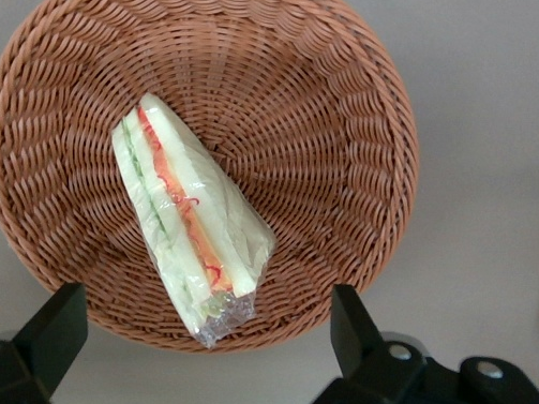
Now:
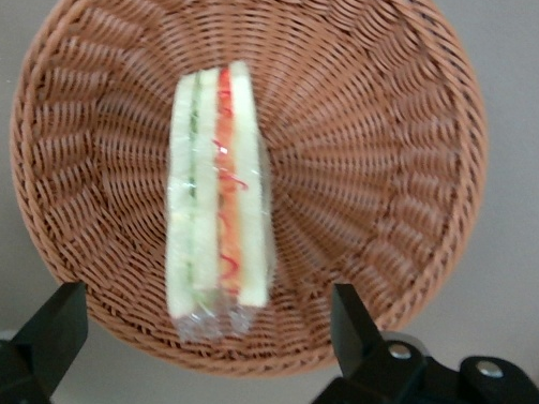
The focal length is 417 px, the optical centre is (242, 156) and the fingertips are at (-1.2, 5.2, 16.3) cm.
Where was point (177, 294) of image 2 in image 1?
[185, 314]
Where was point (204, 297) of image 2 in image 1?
[207, 306]
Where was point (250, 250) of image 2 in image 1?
[224, 251]
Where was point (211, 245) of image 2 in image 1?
[194, 264]
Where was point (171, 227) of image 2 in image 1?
[158, 262]
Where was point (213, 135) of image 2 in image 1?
[155, 171]
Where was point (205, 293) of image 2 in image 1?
[206, 302]
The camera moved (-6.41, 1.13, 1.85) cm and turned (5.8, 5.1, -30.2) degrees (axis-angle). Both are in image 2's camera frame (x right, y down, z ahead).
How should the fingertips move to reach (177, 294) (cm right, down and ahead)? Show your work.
In image 1: (185, 314)
Lens distortion: small
With the camera's turn undone = (185, 314) rotated by (-5.8, -5.1, 30.2) degrees = (57, 303)
Parallax in x = 57 - 177 = -120 px
Pixels from centre = 57 - 242 = -185 px
Depth = (focal length · move right - pixels from centre · move ahead) / parallax = (417 · (-6.41) - (-185) · 1.85) / (-120) = (-2672.97 - (-342.25)) / (-120) = -2330.72 / (-120) = 19.4 cm
Right of the camera = (x - centre x) · depth / focal length = (177 - 242) · 19.4 / 417 = -3.0 cm
Down from the camera = (y - centre y) · depth / focal length = (294 - 156) · 19.4 / 417 = 6.4 cm
Offset = (right, down, depth) - fingertips = (-3.0, 6.4, 19.4) - (-1.2, 5.2, 16.3) = (-1.8, 1.2, 3.1) cm
If I closed now, would that point be between the fingertips? no
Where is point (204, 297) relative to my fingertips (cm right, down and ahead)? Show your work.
In image 1: (207, 306)
Lens distortion: small
With the camera's turn undone = (207, 306) rotated by (-5.8, -5.1, 30.2) degrees = (82, 306)
Parallax in x = 82 - 204 = -122 px
Pixels from centre = 82 - 242 = -160 px
Depth = (focal length · move right - pixels from centre · move ahead) / parallax = (417 · (-6.41) - (-160) · 1.85) / (-122) = (-2672.97 - (-296)) / (-122) = -2376.97 / (-122) = 19.5 cm
Right of the camera = (x - centre x) · depth / focal length = (204 - 242) · 19.5 / 417 = -1.8 cm
Down from the camera = (y - centre y) · depth / focal length = (297 - 156) · 19.5 / 417 = 6.6 cm
Offset = (right, down, depth) - fingertips = (-1.8, 6.6, 19.5) - (-1.2, 5.2, 16.3) = (-0.6, 1.4, 3.2) cm
If I closed now, would that point be between the fingertips? no
